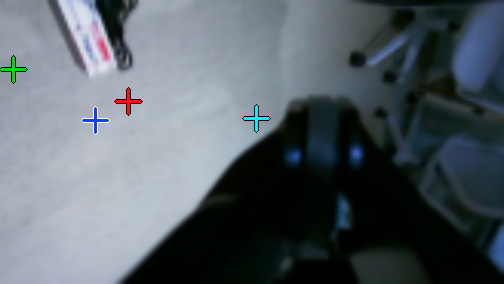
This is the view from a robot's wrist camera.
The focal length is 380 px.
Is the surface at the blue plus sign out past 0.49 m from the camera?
yes
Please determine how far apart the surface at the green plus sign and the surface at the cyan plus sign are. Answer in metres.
It's about 0.645 m.
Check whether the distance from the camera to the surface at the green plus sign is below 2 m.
yes
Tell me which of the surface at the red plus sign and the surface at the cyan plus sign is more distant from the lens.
My answer is the surface at the cyan plus sign.
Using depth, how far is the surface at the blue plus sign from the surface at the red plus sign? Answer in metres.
Approximately 0.079 m.
